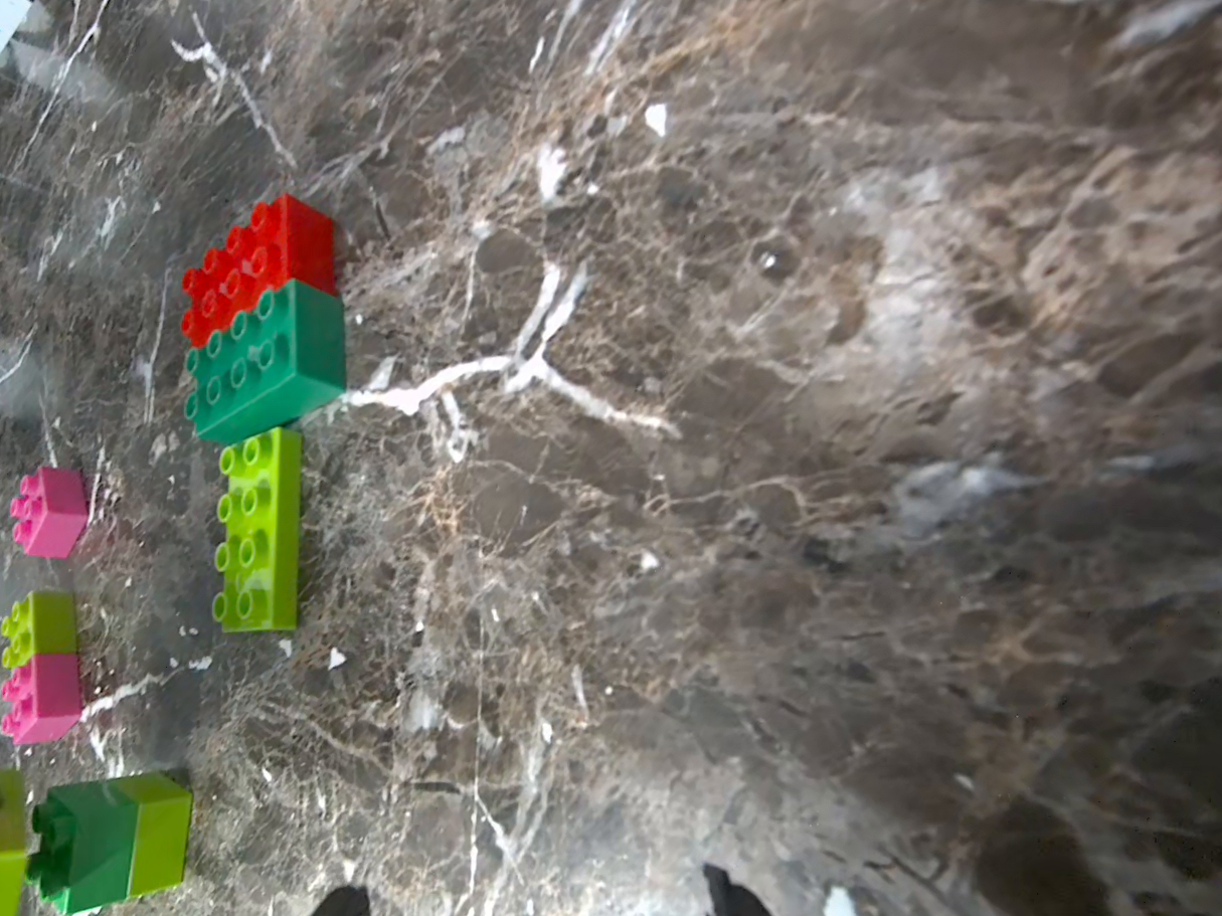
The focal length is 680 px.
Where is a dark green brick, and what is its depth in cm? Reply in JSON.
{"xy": [268, 365], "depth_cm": 21.1}
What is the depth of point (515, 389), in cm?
17.7
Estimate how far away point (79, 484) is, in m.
0.361
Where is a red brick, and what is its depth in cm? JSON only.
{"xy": [264, 256], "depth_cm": 21.8}
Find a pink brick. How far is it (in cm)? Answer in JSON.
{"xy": [54, 510], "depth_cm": 34.2}
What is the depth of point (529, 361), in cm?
17.5
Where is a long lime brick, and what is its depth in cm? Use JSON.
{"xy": [259, 530], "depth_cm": 22.8}
